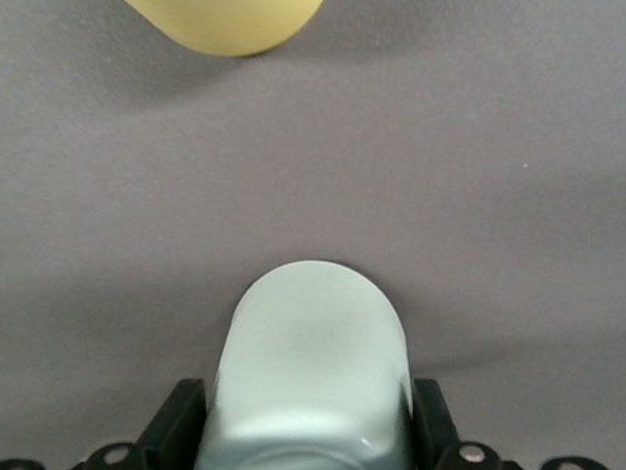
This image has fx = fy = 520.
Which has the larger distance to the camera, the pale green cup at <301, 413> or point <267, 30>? Point <267, 30>, by depth.
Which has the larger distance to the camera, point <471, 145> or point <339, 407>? Point <471, 145>, by depth.
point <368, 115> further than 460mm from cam nope
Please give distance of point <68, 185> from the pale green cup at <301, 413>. It comes to 129mm.
